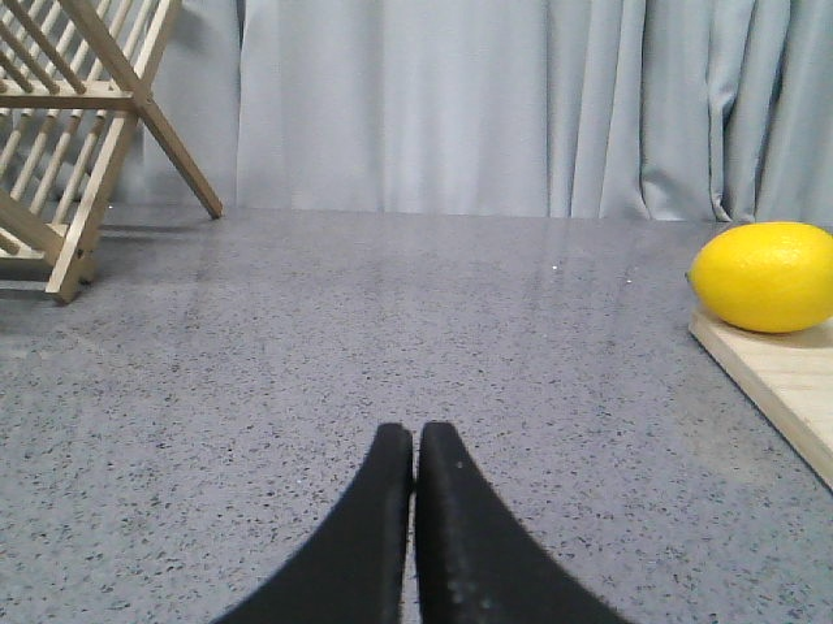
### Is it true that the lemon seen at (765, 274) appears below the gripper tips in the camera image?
No.

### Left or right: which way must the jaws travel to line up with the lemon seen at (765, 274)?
My answer: right.

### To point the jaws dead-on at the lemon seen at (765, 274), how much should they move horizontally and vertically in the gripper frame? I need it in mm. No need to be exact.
You'd move 200 millimeters right and 50 millimeters down.

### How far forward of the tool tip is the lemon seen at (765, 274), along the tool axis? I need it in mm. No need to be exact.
I'd say 244 millimeters.

